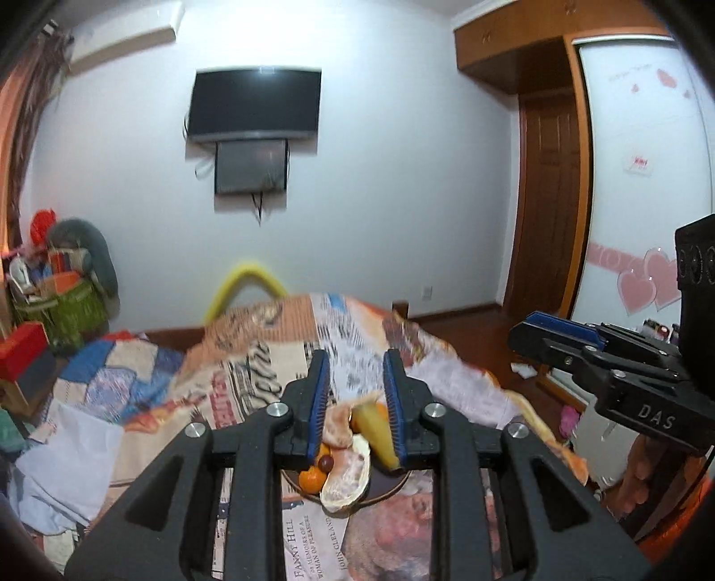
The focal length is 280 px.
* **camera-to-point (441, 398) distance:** 0.49 m
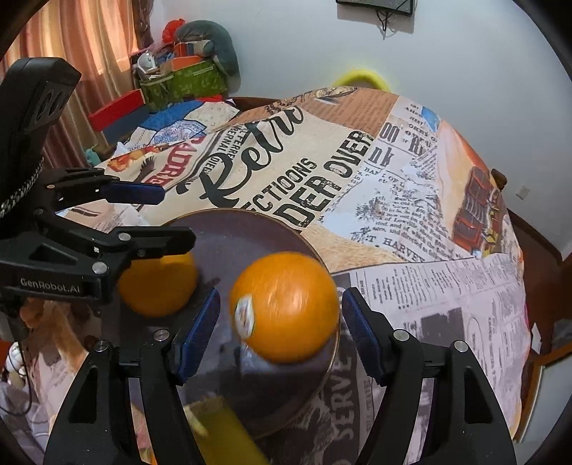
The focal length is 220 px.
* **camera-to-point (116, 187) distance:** 0.14 m
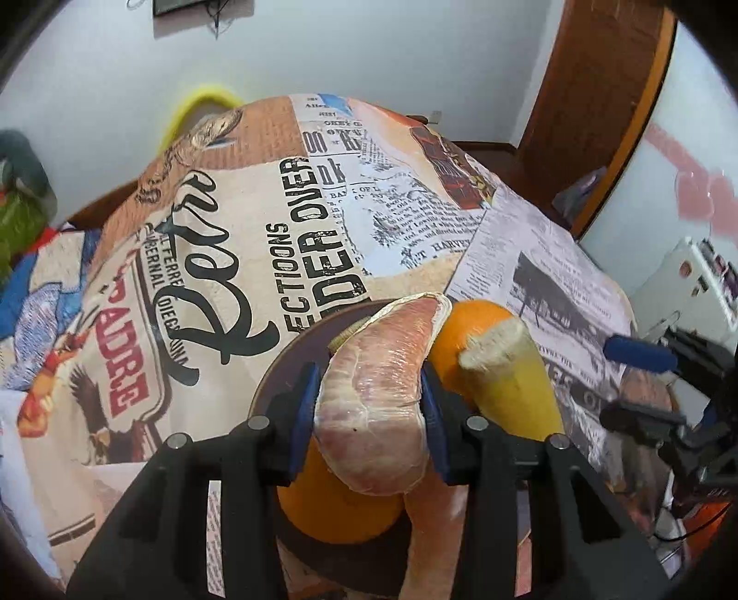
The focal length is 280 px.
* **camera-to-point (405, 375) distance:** 0.11 m
